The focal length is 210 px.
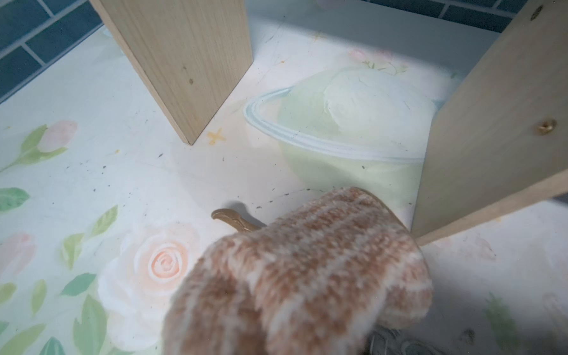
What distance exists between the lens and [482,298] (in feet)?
0.598

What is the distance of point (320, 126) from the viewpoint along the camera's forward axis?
0.850 feet

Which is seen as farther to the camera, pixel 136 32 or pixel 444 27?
pixel 444 27

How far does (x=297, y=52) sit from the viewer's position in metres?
0.319

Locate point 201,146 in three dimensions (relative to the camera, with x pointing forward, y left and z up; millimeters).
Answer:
(246, 96, 33)

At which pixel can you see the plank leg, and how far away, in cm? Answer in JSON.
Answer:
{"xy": [183, 50], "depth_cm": 19.1}

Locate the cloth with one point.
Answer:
(302,274)

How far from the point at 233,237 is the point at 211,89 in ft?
0.681

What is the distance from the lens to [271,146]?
0.247 metres

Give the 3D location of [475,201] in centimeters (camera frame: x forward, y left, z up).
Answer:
(13.5, -11.7, -1.4)

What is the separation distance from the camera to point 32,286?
0.181 meters

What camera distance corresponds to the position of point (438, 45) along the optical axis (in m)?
0.328

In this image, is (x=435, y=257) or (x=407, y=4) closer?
(x=435, y=257)

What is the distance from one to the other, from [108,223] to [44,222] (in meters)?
0.067

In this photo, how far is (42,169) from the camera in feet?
0.762

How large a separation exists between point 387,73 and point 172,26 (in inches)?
10.52

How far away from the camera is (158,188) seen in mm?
223

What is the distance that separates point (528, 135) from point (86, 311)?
1.062 feet
